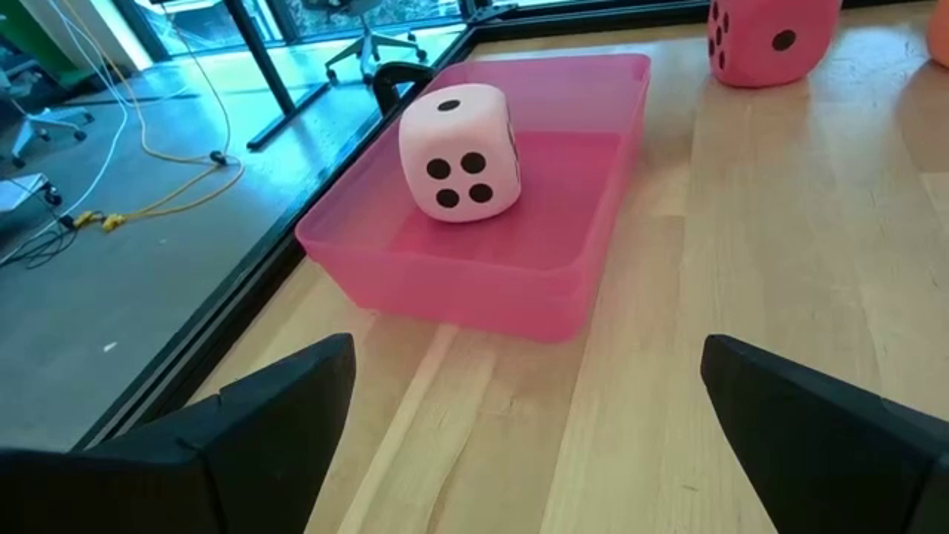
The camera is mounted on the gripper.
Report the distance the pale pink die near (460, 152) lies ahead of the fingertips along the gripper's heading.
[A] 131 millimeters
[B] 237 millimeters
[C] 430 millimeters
[B] 237 millimeters
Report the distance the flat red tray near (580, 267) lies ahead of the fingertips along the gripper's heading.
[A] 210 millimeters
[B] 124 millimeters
[B] 124 millimeters
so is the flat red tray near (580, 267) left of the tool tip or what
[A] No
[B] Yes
[A] No
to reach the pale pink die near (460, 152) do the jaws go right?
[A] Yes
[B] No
[B] No
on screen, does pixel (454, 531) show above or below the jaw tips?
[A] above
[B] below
[B] below
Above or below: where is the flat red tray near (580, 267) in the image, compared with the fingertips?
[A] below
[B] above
[B] above
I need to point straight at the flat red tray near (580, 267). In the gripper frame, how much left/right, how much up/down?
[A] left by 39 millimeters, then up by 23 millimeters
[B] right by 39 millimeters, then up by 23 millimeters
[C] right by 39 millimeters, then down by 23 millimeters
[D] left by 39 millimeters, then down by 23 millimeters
[C] right by 39 millimeters, then down by 23 millimeters
